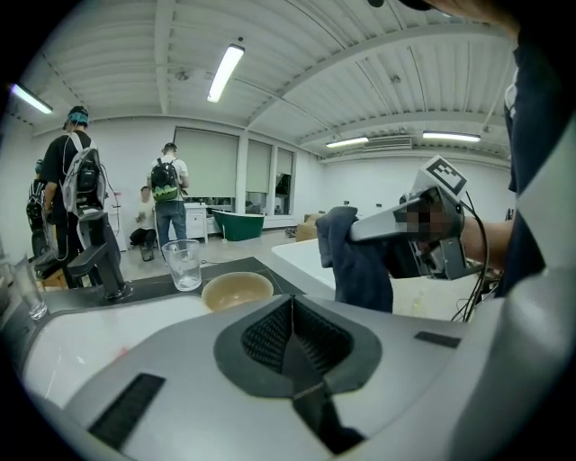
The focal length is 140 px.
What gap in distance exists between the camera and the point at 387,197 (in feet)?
11.416

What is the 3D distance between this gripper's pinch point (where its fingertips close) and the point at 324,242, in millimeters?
83

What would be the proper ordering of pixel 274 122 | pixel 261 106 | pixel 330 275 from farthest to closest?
pixel 274 122 → pixel 261 106 → pixel 330 275

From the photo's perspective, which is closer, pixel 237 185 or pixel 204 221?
pixel 204 221

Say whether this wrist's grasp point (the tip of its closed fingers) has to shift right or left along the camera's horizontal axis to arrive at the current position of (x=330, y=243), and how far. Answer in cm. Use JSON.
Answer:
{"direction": "right", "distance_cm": 4.1}

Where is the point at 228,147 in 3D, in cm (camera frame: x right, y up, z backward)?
(-156.4, 210.8, -295.7)

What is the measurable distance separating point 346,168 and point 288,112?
2778 millimetres

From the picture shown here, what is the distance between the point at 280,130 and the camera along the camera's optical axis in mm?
3236

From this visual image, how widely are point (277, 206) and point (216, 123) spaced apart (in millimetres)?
2960

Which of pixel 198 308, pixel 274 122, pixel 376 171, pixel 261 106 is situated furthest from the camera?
pixel 376 171

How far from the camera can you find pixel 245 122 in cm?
273.5

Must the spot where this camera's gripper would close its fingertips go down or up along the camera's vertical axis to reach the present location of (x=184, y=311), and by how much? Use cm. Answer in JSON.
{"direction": "down", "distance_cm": 10.3}

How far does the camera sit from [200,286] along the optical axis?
278mm

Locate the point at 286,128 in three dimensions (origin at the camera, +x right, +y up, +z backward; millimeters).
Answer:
(-88, 2734, -3138)

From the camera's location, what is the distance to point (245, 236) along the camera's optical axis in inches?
118.90

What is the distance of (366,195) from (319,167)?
207.1 centimetres

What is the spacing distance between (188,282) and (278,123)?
386.2 centimetres

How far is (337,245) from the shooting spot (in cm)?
15.4

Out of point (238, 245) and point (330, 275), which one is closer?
point (330, 275)

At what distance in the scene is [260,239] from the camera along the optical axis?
3179mm

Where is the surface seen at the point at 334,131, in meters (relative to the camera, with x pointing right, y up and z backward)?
(1.073, 2.405, -2.773)

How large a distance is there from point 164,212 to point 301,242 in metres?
1.725

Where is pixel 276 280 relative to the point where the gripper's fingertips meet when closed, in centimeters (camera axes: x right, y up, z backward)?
(-4.2, -7.6, -22.6)

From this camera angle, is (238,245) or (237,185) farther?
(237,185)

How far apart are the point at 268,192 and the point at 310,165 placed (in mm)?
1925

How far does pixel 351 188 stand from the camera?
430.8 cm

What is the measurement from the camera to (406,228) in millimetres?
123
